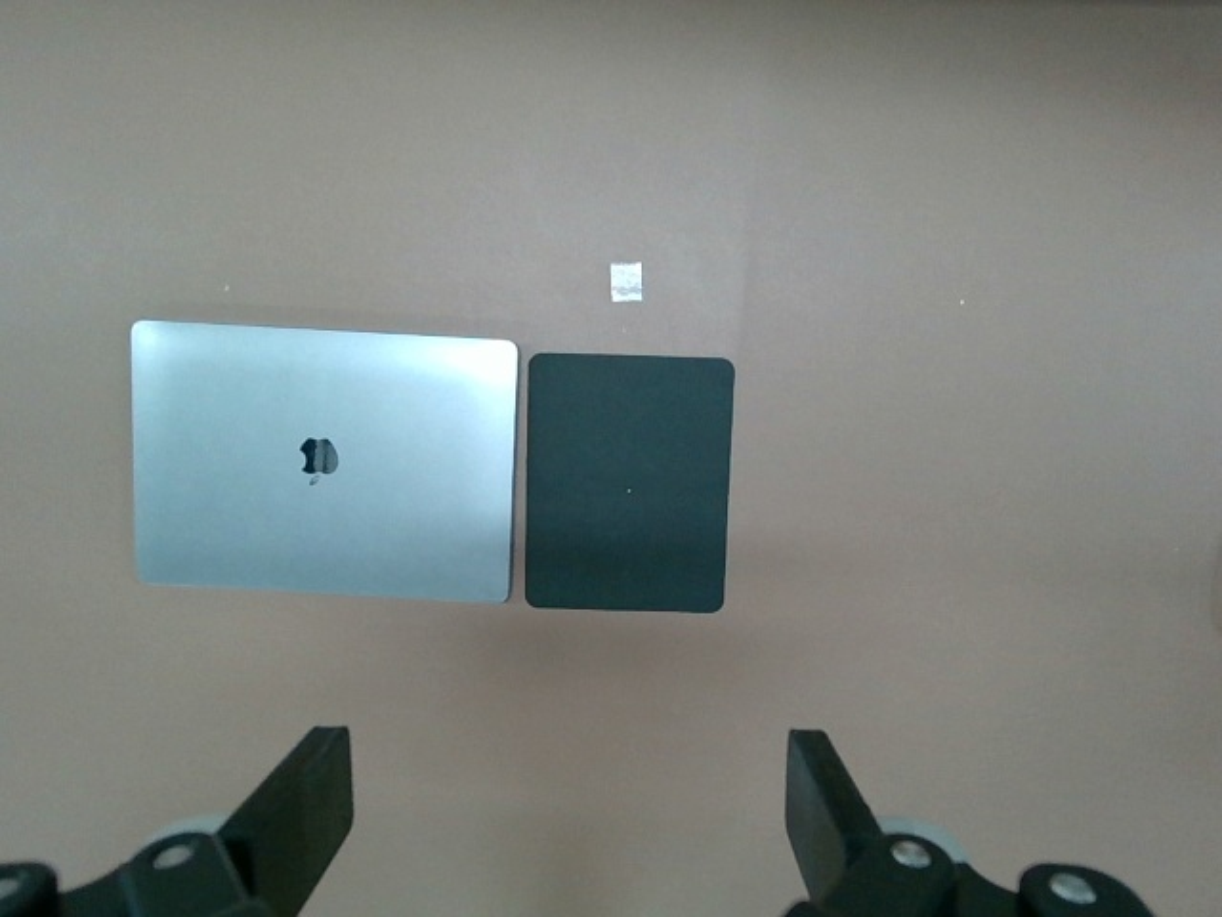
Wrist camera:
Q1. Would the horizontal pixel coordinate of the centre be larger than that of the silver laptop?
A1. Yes

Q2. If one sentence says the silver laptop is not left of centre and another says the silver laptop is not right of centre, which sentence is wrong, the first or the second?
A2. The first

